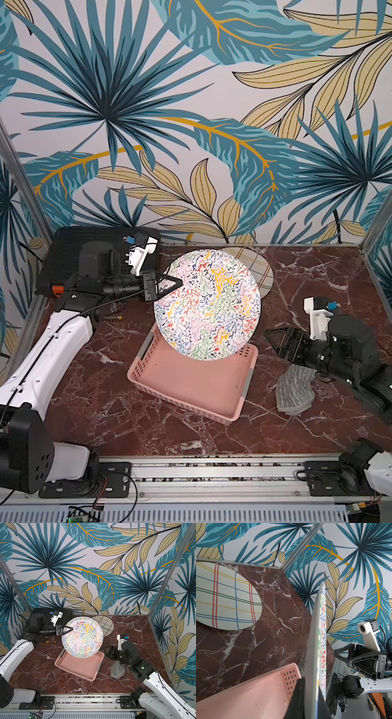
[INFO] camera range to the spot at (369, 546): 55 centimeters
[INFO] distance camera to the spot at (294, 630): 59 centimeters
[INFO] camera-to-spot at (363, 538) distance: 55 centimeters
